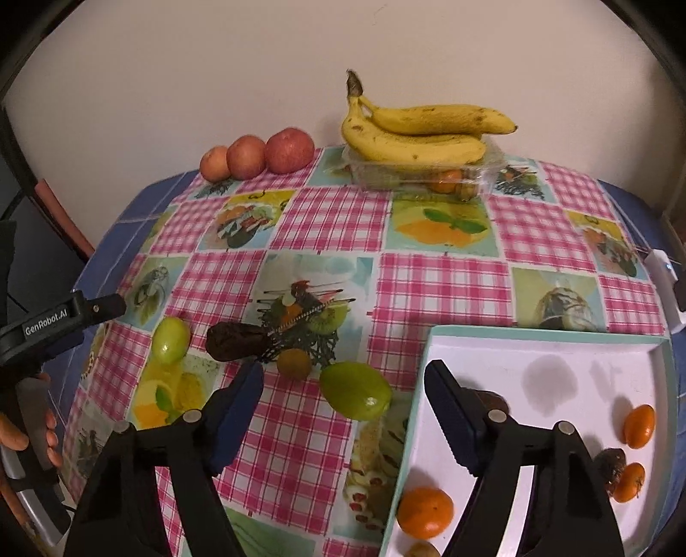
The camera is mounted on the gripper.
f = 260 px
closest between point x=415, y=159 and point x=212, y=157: Point x=415, y=159.
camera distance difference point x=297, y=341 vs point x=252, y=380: 12.9 centimetres.
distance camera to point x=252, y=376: 9.4 centimetres.
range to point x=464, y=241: 23.9 centimetres.
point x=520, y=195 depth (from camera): 27.4 centimetres.
